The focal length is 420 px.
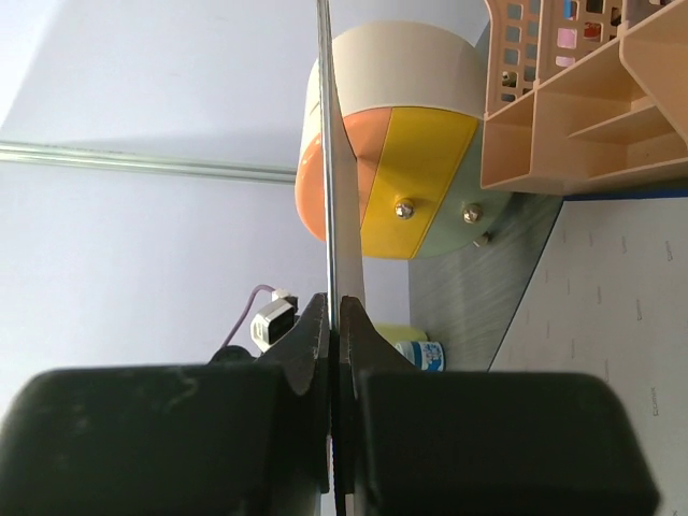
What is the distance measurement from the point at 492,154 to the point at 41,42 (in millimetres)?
711

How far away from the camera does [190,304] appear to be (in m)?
0.867

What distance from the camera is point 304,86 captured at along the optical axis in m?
0.727

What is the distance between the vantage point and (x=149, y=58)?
0.678 m

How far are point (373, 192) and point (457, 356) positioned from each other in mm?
318

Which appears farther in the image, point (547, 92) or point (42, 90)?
point (42, 90)

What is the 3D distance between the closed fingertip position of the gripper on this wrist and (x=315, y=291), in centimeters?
76.5

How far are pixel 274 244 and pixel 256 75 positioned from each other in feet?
1.179

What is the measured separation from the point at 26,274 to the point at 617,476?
105.4cm

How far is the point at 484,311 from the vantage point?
1.807ft

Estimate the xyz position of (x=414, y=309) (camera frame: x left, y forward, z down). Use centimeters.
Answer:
(-14.0, 85.6, 10.5)

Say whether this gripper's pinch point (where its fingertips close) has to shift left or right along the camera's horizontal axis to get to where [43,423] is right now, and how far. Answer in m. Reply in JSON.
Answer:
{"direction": "left", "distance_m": 0.021}

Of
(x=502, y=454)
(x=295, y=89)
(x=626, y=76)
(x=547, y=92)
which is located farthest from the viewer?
(x=295, y=89)

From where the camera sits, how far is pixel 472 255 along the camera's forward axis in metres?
0.599

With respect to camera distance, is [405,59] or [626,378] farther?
[405,59]

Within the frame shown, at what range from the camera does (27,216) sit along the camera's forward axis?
0.885m

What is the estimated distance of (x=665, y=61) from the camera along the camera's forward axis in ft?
0.760

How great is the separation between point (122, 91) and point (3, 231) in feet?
1.351

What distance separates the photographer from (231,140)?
0.873 m

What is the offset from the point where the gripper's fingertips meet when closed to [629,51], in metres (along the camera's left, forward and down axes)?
(-0.159, 0.080, -0.132)

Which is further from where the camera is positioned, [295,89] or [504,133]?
[295,89]

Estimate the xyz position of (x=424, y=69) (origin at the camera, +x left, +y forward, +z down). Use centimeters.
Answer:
(-7.6, 40.9, -18.4)

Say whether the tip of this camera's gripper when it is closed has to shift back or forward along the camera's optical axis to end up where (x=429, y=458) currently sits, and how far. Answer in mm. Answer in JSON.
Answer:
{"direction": "back", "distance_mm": 116}

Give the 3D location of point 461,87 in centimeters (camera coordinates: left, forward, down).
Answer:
(-11.3, 40.9, -16.6)

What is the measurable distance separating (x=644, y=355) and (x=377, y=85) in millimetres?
312

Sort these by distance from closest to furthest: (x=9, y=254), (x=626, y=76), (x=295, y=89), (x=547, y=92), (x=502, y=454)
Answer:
(x=502, y=454), (x=626, y=76), (x=547, y=92), (x=295, y=89), (x=9, y=254)

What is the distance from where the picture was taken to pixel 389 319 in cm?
90.5
